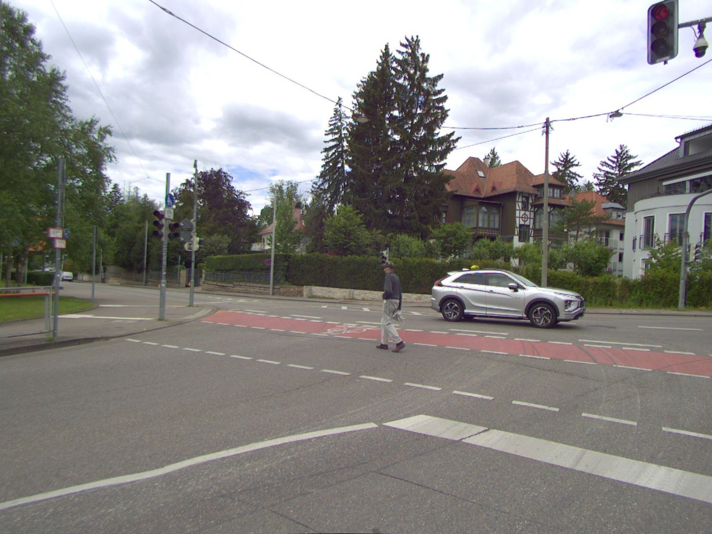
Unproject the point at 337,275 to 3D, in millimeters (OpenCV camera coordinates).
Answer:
(-1359, 574, 31973)

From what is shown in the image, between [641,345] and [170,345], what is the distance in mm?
9379

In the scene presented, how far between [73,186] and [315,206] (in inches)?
1608

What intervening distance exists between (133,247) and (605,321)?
201 feet

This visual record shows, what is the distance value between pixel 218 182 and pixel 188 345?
75351 millimetres

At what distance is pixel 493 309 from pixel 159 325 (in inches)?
375

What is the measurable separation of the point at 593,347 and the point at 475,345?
2.28 metres

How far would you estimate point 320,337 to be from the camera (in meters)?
9.66

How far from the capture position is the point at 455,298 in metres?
14.0

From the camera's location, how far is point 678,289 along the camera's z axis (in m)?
23.8

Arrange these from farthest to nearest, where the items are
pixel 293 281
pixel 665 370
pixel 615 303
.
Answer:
pixel 293 281
pixel 615 303
pixel 665 370

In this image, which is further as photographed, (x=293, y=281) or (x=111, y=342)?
(x=293, y=281)

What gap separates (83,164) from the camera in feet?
66.9

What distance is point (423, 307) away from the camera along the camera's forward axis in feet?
48.2

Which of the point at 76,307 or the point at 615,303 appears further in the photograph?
the point at 615,303

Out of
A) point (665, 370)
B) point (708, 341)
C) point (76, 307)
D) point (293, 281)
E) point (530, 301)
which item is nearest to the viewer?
point (665, 370)

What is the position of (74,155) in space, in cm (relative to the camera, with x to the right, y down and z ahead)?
(-1293, -492, 1974)

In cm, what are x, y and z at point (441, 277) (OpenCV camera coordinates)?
(281, 33, 1456)

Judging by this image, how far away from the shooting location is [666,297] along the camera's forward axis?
23.9m

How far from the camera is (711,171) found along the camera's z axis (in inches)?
1259

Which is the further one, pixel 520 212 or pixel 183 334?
pixel 520 212

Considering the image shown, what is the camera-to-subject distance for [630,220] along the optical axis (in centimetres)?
3928

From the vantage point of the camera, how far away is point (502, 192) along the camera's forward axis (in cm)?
5270
